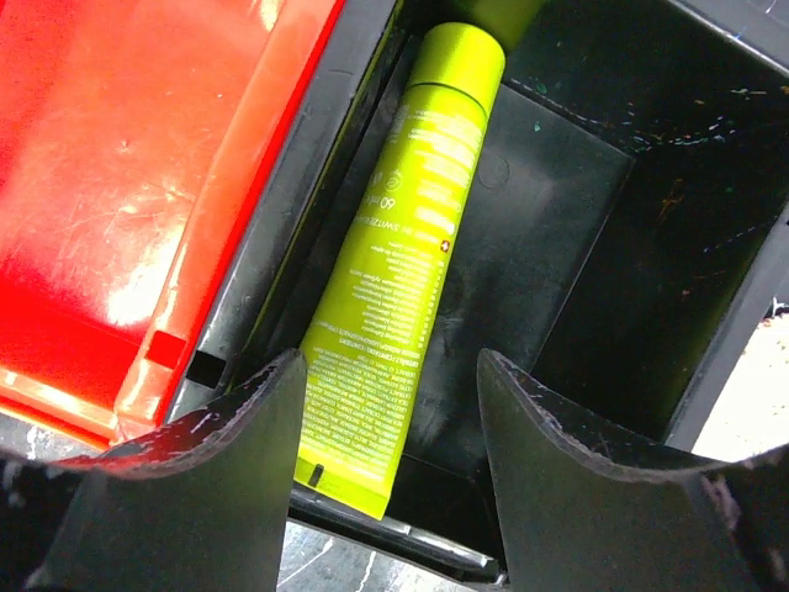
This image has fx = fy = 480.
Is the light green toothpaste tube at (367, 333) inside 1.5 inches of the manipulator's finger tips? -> yes
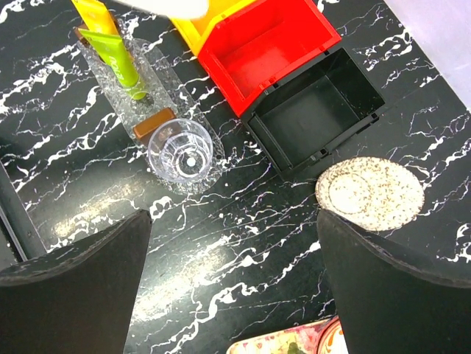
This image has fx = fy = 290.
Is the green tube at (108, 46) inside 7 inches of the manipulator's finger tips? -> no
